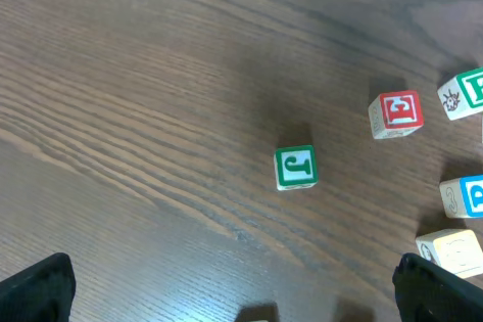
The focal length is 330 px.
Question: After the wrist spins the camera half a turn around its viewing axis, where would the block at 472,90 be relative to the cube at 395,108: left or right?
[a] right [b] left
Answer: [b] left

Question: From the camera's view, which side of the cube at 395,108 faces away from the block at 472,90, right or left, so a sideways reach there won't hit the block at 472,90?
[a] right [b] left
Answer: [b] left

